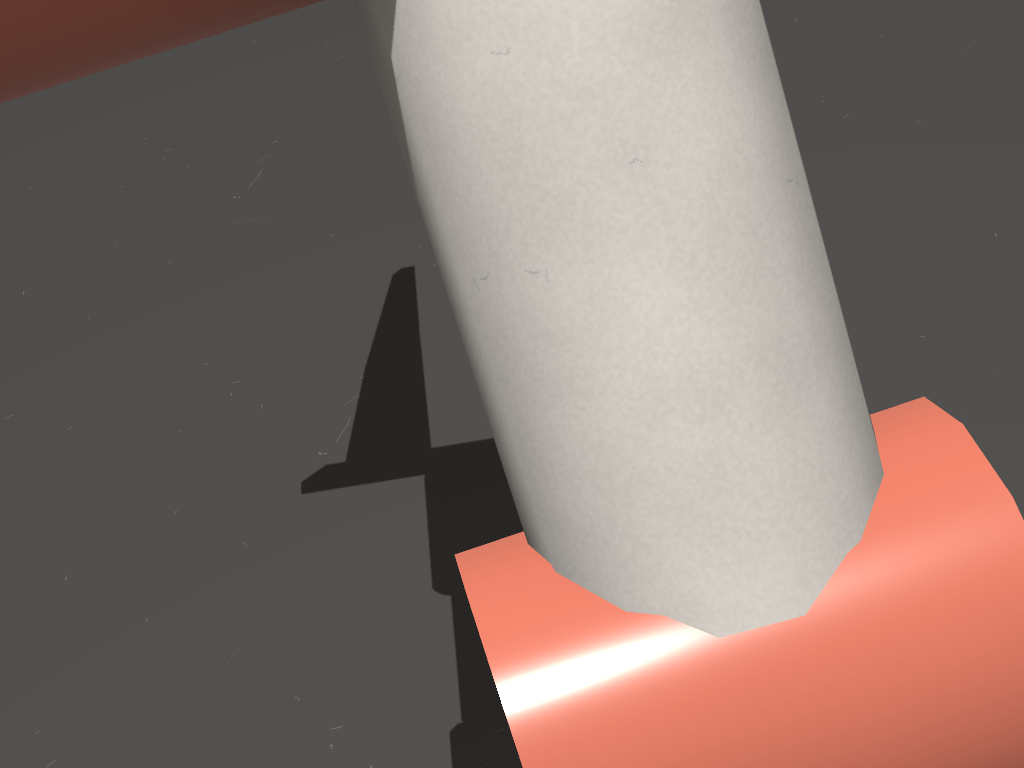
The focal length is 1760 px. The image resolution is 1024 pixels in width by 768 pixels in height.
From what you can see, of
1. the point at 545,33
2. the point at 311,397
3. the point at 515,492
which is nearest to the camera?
the point at 545,33

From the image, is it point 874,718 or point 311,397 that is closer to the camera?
point 874,718

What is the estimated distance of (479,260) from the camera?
0.764 ft

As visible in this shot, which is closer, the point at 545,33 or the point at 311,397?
the point at 545,33

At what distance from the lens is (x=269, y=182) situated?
2.494 feet

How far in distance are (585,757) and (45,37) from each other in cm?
11.5

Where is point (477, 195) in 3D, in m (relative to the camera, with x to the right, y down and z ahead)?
(-0.004, -0.024, 0.228)

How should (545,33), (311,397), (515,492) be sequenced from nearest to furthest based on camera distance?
(545,33) < (515,492) < (311,397)

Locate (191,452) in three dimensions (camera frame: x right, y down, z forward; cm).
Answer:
(-11.6, 2.5, 64.1)

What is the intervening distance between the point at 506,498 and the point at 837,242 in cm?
16.4

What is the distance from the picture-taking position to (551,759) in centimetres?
23.2

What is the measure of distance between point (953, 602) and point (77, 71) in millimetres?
136

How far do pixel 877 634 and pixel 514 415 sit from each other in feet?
0.186

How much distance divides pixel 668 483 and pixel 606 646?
2.4cm

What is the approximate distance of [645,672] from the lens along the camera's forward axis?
23.6 cm

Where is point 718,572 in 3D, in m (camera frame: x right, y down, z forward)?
(0.027, 0.025, 0.234)

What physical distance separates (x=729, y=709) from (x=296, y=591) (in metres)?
0.361

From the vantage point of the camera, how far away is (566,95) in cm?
21.8

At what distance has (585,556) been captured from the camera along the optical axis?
242 mm

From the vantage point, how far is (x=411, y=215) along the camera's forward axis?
72.1 cm

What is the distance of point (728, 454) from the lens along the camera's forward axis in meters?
0.231

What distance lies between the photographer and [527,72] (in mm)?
218
